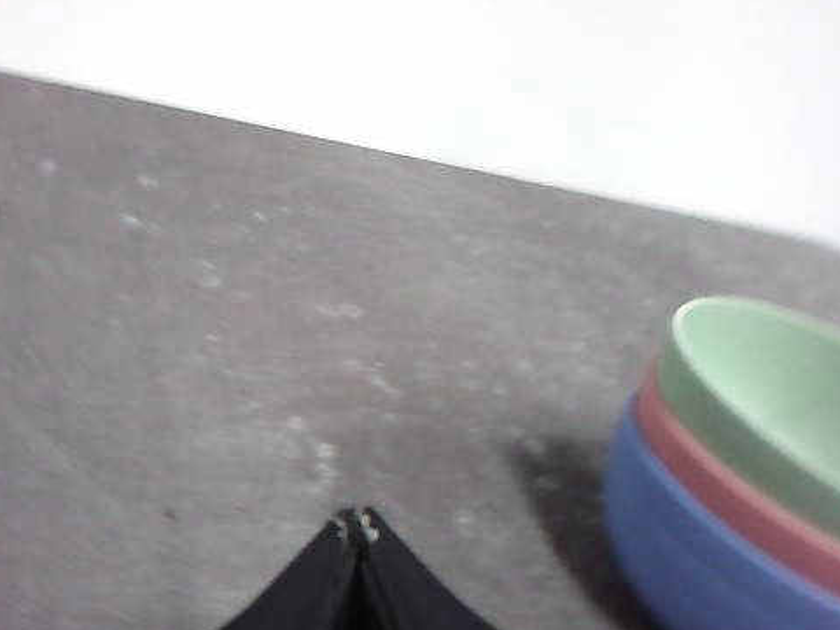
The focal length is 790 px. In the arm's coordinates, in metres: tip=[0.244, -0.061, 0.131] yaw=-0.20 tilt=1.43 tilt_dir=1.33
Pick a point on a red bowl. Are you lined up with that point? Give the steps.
Red bowl: pixel (763, 517)
Going straight down, the gripper lands: below the picture
Gap right in the picture ≈ 0.145 m
Gap up in the picture ≈ 0.097 m
Picture right, in the arm's axes = (cos(yaw), sin(yaw)) = (cos(-0.20), sin(-0.20)) = (0.980, -0.199)
Picture up, in the arm's axes = (-sin(yaw), cos(yaw)) = (0.199, 0.980)
Move = gap right * picture right + gap up * picture up = 0.145 * (0.980, -0.199) + 0.097 * (0.199, 0.980) = (0.161, 0.066) m
Goal = tip + move = (0.244, -0.061) + (0.161, 0.066) = (0.405, 0.005) m
Distance to move = sqrt(0.161^2 + 0.066^2) = 0.174 m
Lined up (within 0.02 m)? 0.174 >= 0.02, so no
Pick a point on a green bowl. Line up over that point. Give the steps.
Green bowl: pixel (790, 412)
Going straight down, the gripper lands: below the picture
Gap right in the picture ≈ 0.221 m
Gap up in the picture ≈ 0.210 m
Picture right, in the arm's axes = (cos(yaw), sin(yaw)) = (cos(-0.20), sin(-0.20)) = (0.980, -0.199)
Picture up, in the arm's axes = (-sin(yaw), cos(yaw)) = (0.199, 0.980)
Move = gap right * picture right + gap up * picture up = 0.221 * (0.980, -0.199) + 0.210 * (0.199, 0.980) = (0.258, 0.162) m
Goal = tip + move = (0.244, -0.061) + (0.258, 0.162) = (0.502, 0.101) m
Distance to move = sqrt(0.258^2 + 0.162^2) = 0.305 m
Lined up before moving (within 0.02 m)? 0.305 >= 0.02, so no
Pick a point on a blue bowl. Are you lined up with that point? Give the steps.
Blue bowl: pixel (711, 585)
Going straight down, the gripper lands: below the picture
Gap right in the picture ≈ 0.148 m
Gap up in the picture ≈ 0.100 m
Picture right, in the arm's axes = (cos(yaw), sin(yaw)) = (cos(-0.20), sin(-0.20)) = (0.980, -0.199)
Picture up, in the arm's axes = (-sin(yaw), cos(yaw)) = (0.199, 0.980)
Move = gap right * picture right + gap up * picture up = 0.148 * (0.980, -0.199) + 0.100 * (0.199, 0.980) = (0.165, 0.069) m
Goal = tip + move = (0.244, -0.061) + (0.165, 0.069) = (0.409, 0.008) m
Distance to move = sqrt(0.165^2 + 0.069^2) = 0.179 m
Lined up (within 0.02 m)? 0.179 >= 0.02, so no
